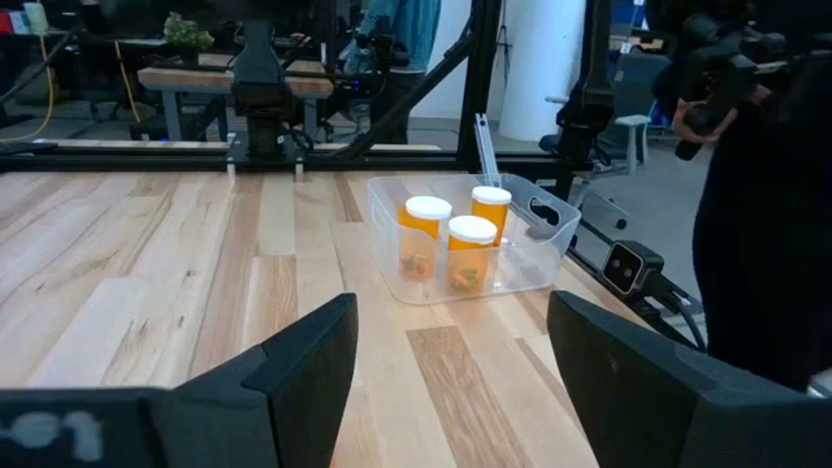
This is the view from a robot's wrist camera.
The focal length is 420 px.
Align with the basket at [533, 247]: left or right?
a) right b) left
a) right
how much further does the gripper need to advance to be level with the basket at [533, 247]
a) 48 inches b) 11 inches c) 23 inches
b) 11 inches
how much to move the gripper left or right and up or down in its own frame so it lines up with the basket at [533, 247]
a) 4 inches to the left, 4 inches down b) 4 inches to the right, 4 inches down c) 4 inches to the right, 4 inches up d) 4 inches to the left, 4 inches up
b) 4 inches to the right, 4 inches down
